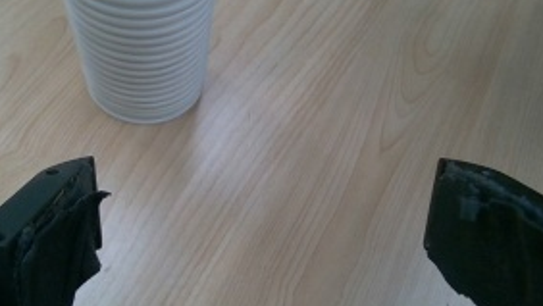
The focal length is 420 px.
quick q: the ribbed cup at column 139, row 31 under 25 centimetres from the cam?
Yes.

What's the range from the camera to the point at column 405, row 18?
33.4 centimetres.

Which one is less deep in the scene, the point at column 320, row 77 or the point at column 122, row 195?
The point at column 122, row 195.

nearer the camera? the point at column 164, row 110 or the point at column 357, row 39
The point at column 164, row 110.

Could you figure out which of the point at column 212, row 243 and the point at column 287, row 25 is farther away?
The point at column 287, row 25.

Estimate how far the point at column 212, row 243 lies from the ribbed cup at column 139, row 31 in the physical scene.
10.8 centimetres.

